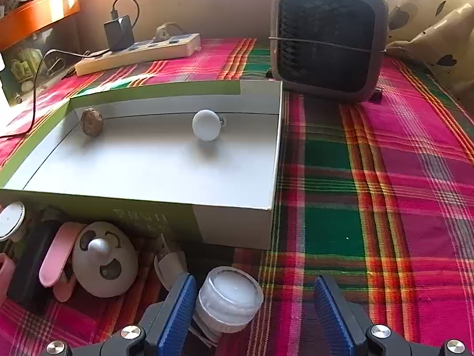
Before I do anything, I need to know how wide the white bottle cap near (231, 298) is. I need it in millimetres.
27 mm
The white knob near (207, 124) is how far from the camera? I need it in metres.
0.203 m
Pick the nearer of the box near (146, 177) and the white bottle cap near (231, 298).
the white bottle cap
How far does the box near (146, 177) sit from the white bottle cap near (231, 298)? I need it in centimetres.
12.4 cm
